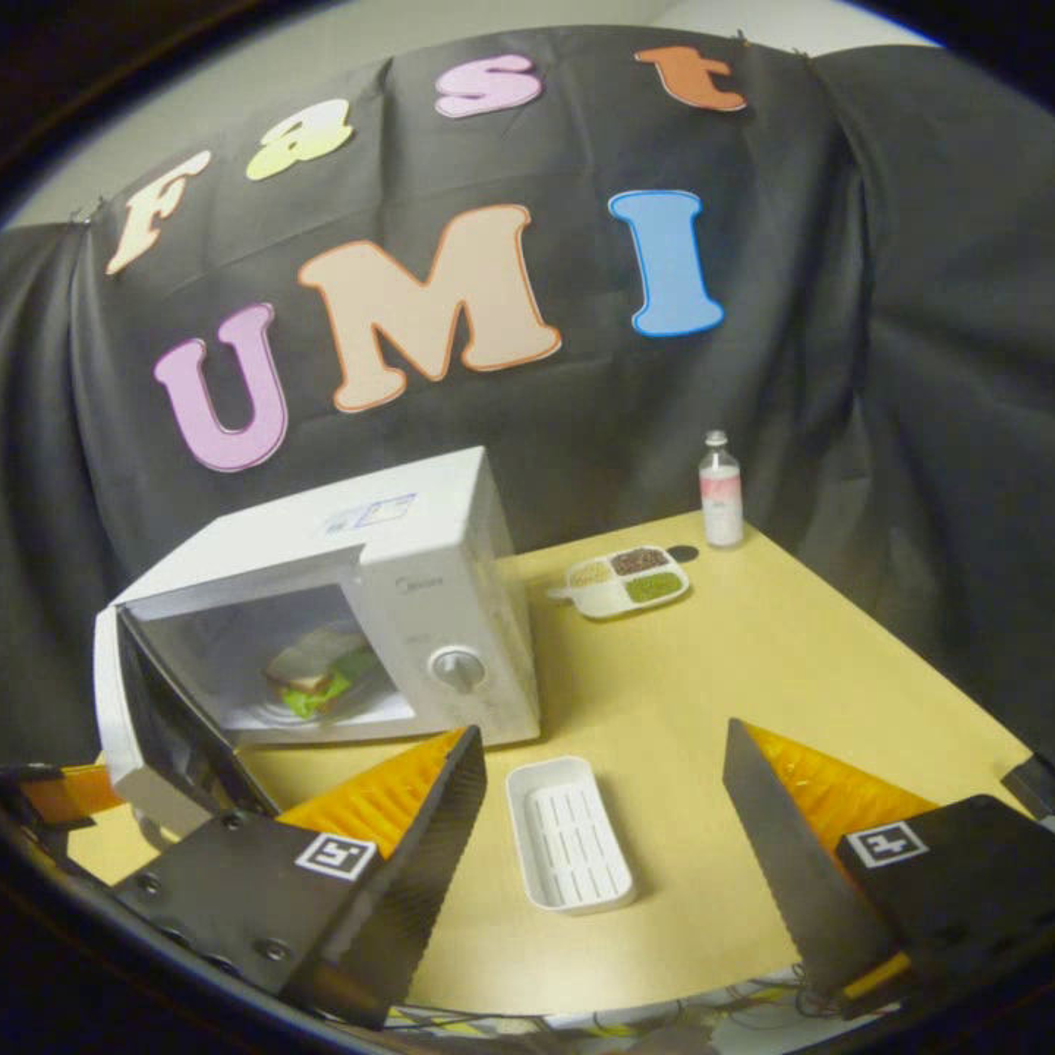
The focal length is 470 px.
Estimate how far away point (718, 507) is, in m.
0.64
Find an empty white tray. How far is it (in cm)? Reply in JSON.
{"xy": [569, 833], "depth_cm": 29.4}
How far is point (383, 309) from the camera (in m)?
0.54
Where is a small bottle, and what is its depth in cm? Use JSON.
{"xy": [720, 491], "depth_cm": 62.3}
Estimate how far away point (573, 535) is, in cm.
75.8
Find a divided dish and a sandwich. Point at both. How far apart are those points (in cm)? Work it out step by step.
Divided dish: at (624, 580), depth ≈ 62.6 cm
Sandwich: at (317, 673), depth ≈ 41.7 cm
Gap in the image plane ≈ 35.1 cm
Depth gap = 62.6 − 41.7 = 20.9 cm
Total distance = √(gap in the image plane² + depth gap²) = √(35.1² + 20.9²) = 40.9 cm
